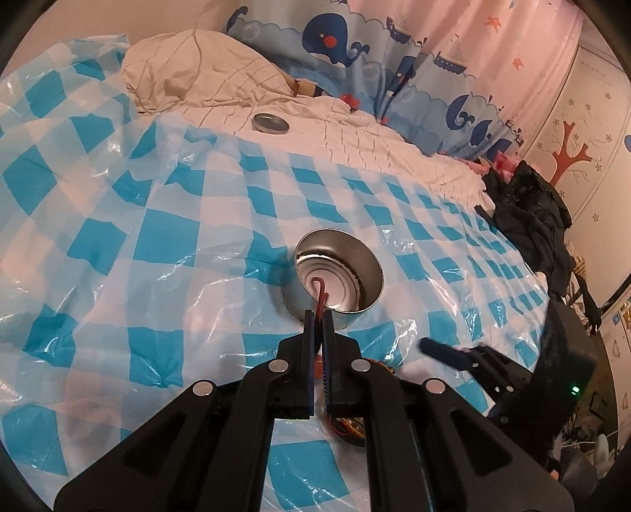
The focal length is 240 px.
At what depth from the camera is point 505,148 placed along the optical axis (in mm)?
1071

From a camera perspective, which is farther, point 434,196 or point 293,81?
point 293,81

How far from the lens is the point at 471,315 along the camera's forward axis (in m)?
0.340

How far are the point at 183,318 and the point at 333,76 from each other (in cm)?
104.4

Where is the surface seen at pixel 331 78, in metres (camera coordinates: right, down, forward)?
(0.076, -0.752, 0.823)

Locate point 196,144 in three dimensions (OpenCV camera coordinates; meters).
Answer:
(-0.163, -0.157, 0.285)

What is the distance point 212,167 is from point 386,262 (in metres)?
0.276

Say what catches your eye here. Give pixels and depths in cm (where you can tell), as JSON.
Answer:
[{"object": "cream pillow", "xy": [197, 67], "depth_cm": 48.8}, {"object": "red cord bracelet", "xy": [318, 292]}]

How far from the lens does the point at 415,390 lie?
6.8 centimetres

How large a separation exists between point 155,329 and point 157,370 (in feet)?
0.115

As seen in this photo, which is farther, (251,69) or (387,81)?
(387,81)

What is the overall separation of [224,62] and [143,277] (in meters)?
0.828

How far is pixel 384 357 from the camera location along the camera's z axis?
0.784 feet

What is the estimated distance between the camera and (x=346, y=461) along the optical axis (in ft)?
0.473

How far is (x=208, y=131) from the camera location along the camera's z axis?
1.083 feet

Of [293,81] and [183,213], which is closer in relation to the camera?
[183,213]

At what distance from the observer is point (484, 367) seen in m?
0.157

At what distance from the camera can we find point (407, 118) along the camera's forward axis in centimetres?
89.5
